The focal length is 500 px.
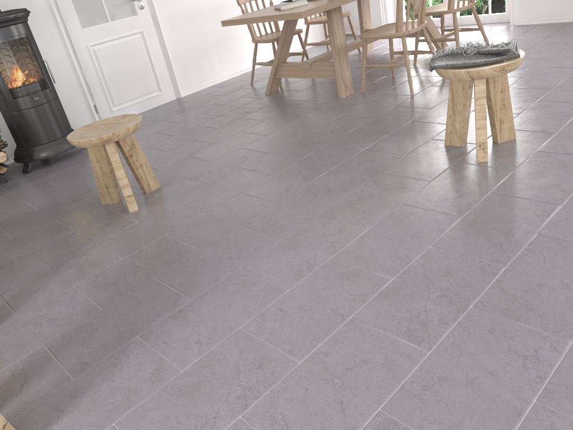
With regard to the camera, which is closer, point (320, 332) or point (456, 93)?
point (320, 332)

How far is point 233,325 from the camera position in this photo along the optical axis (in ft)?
5.86

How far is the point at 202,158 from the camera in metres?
3.51

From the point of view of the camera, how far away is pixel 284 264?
207cm

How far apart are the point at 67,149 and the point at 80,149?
0.86 feet

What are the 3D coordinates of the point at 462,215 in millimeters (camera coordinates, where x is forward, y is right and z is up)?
(2130, 755, -1)

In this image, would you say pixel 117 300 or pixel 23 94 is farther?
pixel 23 94

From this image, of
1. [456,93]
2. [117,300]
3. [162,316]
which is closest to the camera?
[162,316]

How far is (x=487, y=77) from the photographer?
7.73 ft

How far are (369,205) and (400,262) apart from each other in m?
0.51

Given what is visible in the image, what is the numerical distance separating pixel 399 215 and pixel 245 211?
81 centimetres

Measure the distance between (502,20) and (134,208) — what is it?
15.7ft

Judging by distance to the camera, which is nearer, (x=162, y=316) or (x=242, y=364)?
(x=242, y=364)

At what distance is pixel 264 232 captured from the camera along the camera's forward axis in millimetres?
2350

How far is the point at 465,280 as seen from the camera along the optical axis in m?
1.74

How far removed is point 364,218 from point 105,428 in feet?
4.44

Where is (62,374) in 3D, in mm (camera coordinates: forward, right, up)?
(1732, -782, -557)

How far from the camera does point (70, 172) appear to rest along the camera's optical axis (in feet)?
12.6

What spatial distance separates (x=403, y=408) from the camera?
4.35 ft

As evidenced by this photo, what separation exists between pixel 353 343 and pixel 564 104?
2.32m

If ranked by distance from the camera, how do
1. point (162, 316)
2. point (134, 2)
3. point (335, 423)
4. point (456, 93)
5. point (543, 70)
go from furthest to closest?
point (134, 2), point (543, 70), point (456, 93), point (162, 316), point (335, 423)

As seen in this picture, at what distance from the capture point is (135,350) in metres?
1.77

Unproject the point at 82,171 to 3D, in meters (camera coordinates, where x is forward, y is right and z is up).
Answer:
(3.81, -1.57, 0.34)
